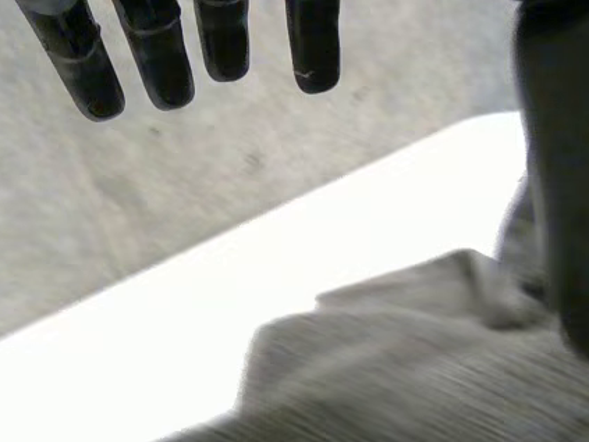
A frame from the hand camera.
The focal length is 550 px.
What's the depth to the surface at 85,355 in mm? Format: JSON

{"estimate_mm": 494}

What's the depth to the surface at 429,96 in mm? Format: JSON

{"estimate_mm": 904}

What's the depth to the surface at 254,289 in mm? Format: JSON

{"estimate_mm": 514}

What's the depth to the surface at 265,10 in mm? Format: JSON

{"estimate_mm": 737}

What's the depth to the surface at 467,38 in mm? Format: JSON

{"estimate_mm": 939}

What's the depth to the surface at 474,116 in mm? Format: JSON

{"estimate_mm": 965}

